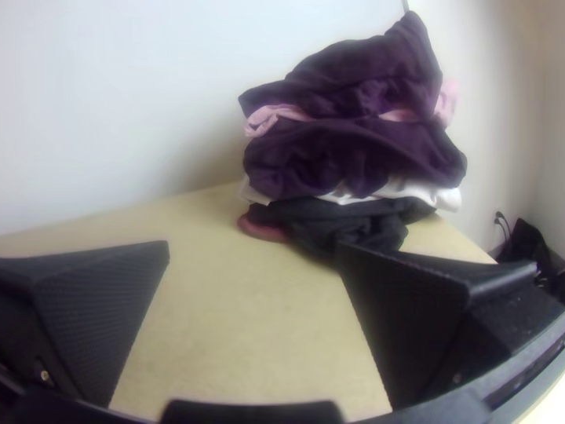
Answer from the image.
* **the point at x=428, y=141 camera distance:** 27.9 cm
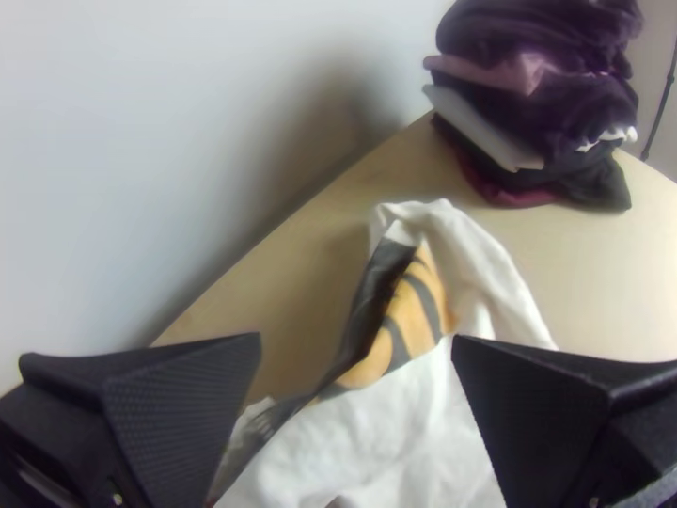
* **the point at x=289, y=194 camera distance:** 55.1 cm
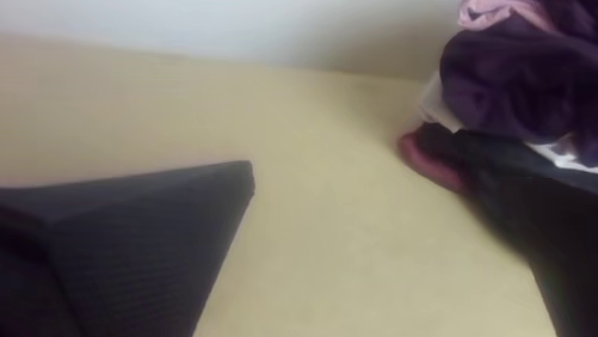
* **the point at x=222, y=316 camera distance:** 23.8 cm
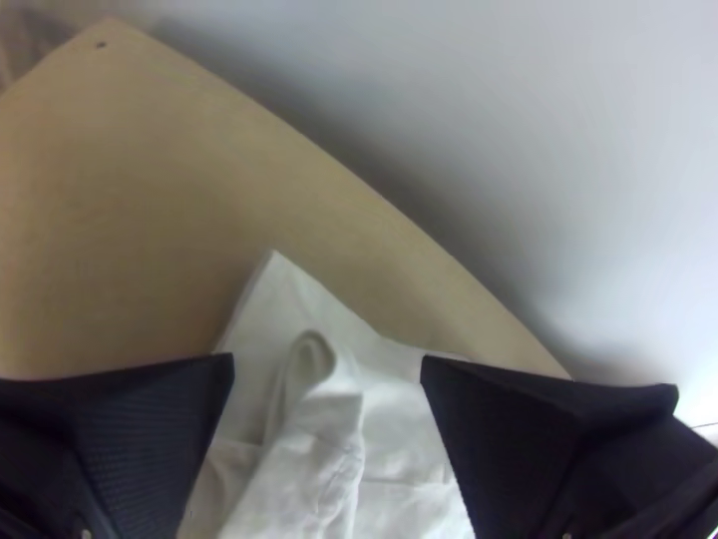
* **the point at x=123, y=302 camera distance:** 12.4 cm
